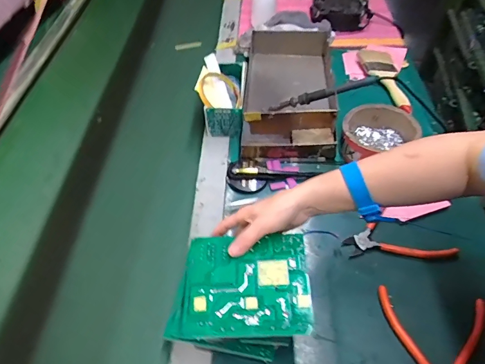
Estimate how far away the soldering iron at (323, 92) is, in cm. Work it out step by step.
Opposite edges: (268, 108), (379, 79)
Real span across the view ~ 21.3 cm
Span in pixels = sqrt((379 - 268)**2 + (108 - 79)**2) = 115 px
Focal length ~ 380 px
Depth = focal length * real span / span in pixels = 380 * 21.3 / 115 = 70.4 cm
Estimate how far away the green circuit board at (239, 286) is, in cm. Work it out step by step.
Opposite edges: (167, 322), (313, 322)
Real span across the view ~ 15.8 cm
Span in pixels = 313 - 167 = 146 px
Depth = focal length * real span / span in pixels = 380 * 15.8 / 146 = 41.1 cm
